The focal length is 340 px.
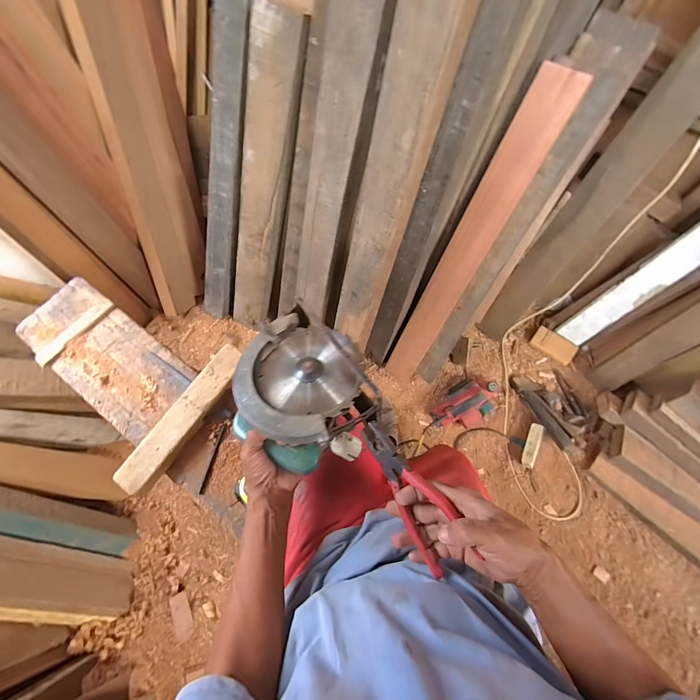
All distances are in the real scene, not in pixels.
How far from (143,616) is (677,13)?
79.19 inches

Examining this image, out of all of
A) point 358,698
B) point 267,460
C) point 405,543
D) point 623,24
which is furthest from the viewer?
point 623,24

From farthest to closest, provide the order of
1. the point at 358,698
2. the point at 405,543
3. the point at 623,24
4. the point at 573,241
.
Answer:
the point at 573,241 > the point at 623,24 > the point at 405,543 > the point at 358,698

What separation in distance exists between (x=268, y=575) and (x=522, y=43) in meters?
1.01

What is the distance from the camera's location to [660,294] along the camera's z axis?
115.2cm

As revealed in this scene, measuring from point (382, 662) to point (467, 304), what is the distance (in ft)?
3.23

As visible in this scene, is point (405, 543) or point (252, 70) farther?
point (252, 70)

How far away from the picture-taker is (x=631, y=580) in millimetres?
1134

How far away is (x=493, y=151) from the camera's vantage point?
0.84 meters

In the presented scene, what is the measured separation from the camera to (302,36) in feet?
2.40

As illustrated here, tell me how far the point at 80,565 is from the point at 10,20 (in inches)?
51.90

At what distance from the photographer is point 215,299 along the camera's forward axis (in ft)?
4.33

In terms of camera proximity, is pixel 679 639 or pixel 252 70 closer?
pixel 252 70

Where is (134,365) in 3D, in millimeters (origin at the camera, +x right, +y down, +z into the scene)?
(-482, 34, 756)

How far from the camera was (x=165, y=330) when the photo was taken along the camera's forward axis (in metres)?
1.35

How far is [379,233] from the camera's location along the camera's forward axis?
840mm

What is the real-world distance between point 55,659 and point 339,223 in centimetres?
119.2

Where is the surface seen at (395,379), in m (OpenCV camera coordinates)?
(0.184, 0.120, 1.363)

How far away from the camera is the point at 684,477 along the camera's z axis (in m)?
1.14

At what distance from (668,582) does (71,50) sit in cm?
251.4

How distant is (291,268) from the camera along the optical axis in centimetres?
116.4

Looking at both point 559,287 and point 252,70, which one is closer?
point 252,70

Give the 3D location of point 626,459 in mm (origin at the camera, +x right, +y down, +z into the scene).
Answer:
(931, 369, 1136)
